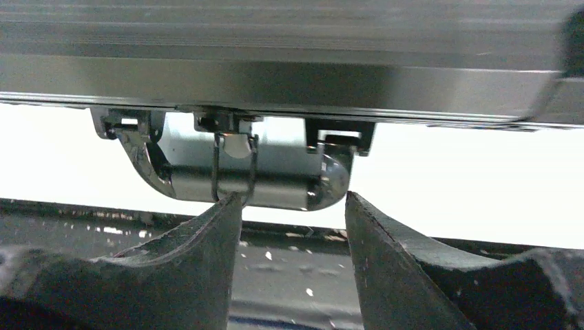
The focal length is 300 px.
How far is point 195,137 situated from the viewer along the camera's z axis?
0.204 m

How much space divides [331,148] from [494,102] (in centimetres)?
7.8

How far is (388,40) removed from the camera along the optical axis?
91mm

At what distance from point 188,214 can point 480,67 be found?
19.4cm

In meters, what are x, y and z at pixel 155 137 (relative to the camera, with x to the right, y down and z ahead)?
(-0.084, -0.018, 0.179)

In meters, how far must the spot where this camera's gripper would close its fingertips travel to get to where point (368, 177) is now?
0.068

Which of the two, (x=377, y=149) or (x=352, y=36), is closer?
(x=352, y=36)

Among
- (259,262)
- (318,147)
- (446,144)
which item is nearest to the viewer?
(318,147)

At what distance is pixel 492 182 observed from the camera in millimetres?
187

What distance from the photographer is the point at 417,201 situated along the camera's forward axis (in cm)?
19.4

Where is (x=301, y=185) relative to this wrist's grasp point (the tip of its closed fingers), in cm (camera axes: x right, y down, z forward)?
(0.5, -0.6, 3.1)

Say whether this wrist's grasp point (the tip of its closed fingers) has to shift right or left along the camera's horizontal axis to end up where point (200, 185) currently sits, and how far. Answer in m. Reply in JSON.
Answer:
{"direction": "left", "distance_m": 0.059}

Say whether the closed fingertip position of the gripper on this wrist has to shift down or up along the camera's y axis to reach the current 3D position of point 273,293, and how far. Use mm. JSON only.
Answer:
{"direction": "down", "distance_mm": 74}

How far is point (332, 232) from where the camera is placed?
204mm

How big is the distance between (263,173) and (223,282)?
0.093 meters

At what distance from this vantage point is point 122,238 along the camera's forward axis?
0.220 m

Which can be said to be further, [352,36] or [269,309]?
[269,309]

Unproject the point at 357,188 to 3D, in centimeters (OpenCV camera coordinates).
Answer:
(4.2, 1.5, 19.7)

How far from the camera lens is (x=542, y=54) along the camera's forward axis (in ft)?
0.277

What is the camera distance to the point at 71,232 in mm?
225

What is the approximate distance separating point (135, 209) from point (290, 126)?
131 mm

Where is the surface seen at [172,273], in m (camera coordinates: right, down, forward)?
(-0.025, 0.022, 0.061)

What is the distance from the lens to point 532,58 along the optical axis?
8.5cm

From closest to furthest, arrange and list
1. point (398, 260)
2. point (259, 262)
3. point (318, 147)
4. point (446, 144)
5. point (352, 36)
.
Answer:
point (398, 260)
point (352, 36)
point (318, 147)
point (446, 144)
point (259, 262)

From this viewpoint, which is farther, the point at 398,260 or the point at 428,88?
the point at 428,88

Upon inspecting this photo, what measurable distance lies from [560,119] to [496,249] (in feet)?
0.427

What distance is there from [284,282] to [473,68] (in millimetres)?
176
